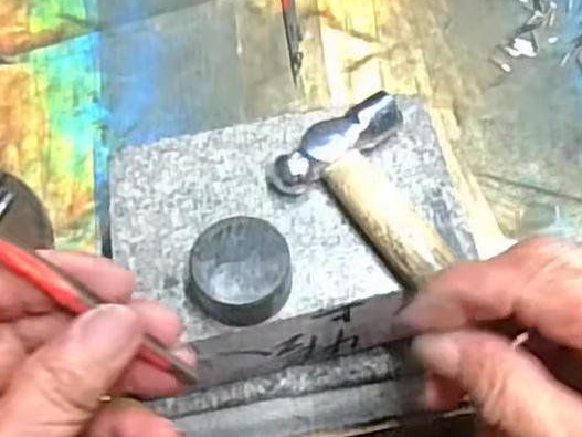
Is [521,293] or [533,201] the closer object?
[521,293]

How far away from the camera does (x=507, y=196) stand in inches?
15.53

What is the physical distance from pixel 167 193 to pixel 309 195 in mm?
61

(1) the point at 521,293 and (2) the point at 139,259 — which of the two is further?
(2) the point at 139,259

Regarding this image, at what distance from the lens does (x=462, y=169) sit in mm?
399

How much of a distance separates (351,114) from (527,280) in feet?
0.481

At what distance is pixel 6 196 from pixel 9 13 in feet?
0.455

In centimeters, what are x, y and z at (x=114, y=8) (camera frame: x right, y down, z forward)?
(-10.7, -12.7, 46.4)

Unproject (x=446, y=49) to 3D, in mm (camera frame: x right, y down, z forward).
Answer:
(91, -98, 441)

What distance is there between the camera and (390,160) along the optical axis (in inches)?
13.19

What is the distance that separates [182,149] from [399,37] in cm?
16.7

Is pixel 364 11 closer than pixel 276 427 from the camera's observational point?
No

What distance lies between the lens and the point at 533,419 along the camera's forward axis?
0.201m

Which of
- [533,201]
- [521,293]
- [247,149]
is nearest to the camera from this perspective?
[521,293]

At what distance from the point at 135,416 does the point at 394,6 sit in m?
0.309

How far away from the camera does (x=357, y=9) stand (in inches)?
17.77

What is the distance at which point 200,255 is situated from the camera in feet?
0.967

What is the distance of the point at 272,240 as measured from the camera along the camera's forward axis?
0.972 ft

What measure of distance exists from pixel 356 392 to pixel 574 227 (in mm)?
139

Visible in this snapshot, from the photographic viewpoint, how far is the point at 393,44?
0.441 metres

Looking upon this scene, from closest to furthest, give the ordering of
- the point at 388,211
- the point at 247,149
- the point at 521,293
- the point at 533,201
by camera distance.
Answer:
1. the point at 521,293
2. the point at 388,211
3. the point at 247,149
4. the point at 533,201

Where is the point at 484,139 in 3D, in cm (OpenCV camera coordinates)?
(10.4, -4.3, 41.2)

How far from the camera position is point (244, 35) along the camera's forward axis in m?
0.450
